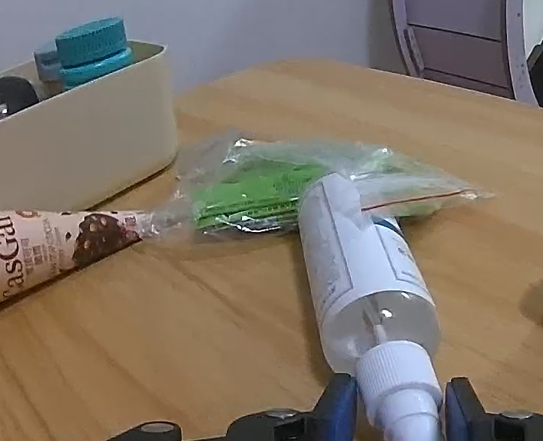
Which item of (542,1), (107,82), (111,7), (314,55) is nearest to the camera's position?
(107,82)

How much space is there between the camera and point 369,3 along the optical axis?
122.1 cm

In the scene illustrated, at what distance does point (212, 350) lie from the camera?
0.208m

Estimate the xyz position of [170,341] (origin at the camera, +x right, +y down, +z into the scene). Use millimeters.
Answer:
(-40, 46, 217)

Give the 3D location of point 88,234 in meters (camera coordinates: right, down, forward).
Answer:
(-0.087, 0.006, 0.263)

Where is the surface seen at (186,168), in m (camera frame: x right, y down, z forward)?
(-0.050, -0.030, 0.334)

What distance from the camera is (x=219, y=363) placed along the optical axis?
20.3 cm

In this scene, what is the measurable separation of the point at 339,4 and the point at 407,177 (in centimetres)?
105.3

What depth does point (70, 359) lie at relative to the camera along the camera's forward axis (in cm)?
21.6

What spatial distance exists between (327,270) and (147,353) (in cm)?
8.0

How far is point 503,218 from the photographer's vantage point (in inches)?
9.88

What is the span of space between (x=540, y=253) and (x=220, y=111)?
267 mm

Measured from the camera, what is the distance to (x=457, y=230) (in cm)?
25.0

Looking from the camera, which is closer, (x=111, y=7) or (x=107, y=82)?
(x=107, y=82)

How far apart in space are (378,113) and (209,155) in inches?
4.91

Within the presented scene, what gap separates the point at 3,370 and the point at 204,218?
114mm

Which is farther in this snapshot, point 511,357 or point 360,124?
point 360,124

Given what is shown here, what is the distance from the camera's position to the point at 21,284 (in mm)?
247

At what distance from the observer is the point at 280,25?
1.106 meters

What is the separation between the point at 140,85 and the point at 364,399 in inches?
9.03

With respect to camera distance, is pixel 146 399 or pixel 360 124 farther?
pixel 360 124

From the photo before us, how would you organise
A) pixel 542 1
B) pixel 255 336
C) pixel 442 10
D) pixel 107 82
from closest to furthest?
1. pixel 255 336
2. pixel 107 82
3. pixel 442 10
4. pixel 542 1

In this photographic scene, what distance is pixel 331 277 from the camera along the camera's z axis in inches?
7.17
